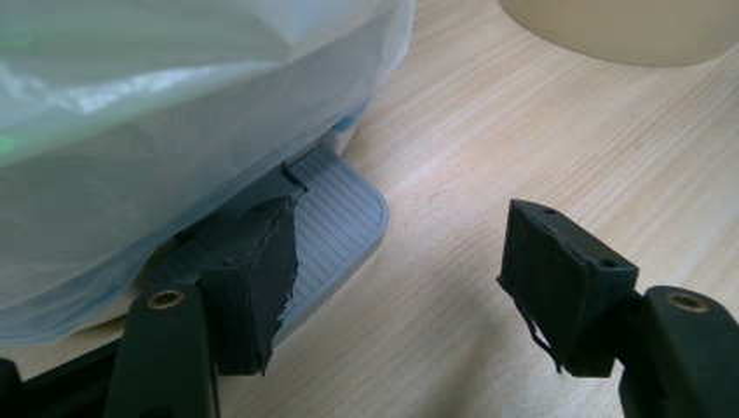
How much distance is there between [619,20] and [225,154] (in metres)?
0.186

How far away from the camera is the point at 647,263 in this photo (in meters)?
0.123

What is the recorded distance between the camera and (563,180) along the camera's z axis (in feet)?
0.468

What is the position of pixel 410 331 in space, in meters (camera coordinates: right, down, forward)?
(0.012, 0.036, 0.111)

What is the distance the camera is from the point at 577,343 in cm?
6.8

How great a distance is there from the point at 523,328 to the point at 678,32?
15.8cm

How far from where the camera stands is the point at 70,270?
6.5 centimetres

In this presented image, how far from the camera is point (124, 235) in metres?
0.069

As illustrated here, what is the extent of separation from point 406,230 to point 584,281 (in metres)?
0.069

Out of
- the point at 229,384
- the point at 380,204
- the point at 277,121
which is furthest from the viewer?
the point at 380,204

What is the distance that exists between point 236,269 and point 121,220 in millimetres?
24

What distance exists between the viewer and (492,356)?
107 millimetres

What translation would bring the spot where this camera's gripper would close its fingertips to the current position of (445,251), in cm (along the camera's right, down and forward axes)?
(1.5, 0.7, 1.2)

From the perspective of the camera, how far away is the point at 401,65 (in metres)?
0.181

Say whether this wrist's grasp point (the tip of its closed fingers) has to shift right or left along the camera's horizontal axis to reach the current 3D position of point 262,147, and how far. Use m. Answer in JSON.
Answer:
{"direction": "left", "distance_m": 0.033}

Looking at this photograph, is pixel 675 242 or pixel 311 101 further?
pixel 675 242

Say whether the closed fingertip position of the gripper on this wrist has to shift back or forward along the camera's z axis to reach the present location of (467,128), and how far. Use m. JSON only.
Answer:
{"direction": "forward", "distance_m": 0.045}

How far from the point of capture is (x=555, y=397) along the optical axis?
0.331ft

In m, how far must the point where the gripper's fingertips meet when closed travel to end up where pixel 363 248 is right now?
0.013

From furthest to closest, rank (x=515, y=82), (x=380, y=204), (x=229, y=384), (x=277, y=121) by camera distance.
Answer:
(x=515, y=82)
(x=380, y=204)
(x=229, y=384)
(x=277, y=121)

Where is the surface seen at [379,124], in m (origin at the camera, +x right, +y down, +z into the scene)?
(0.004, -0.036, 0.159)

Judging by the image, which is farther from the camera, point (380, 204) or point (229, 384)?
point (380, 204)

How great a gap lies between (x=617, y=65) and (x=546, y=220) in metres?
0.151

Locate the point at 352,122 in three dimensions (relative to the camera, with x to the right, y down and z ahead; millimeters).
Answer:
(-5, -28, 122)

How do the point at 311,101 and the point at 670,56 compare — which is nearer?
the point at 311,101

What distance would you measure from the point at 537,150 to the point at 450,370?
9.4cm

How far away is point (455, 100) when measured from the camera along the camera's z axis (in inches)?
6.61
